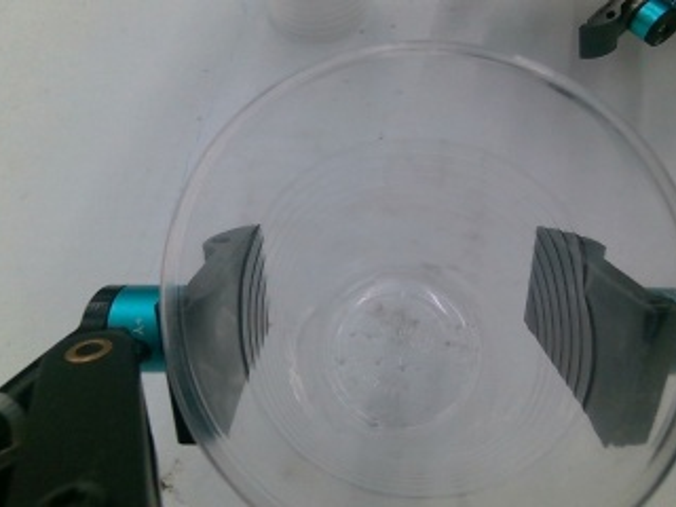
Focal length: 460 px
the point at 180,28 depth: 31 cm
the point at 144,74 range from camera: 29 cm
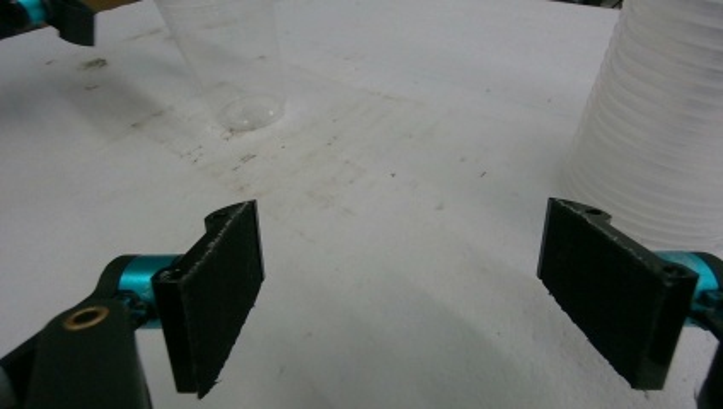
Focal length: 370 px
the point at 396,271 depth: 15 cm
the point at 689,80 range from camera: 11 cm
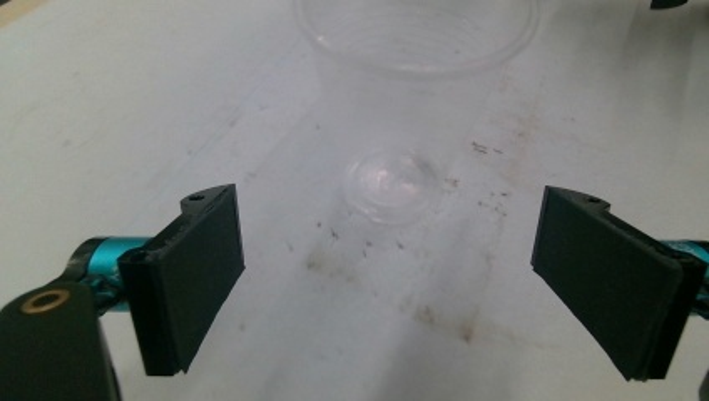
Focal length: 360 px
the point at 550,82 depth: 22 cm
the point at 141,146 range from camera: 20 cm
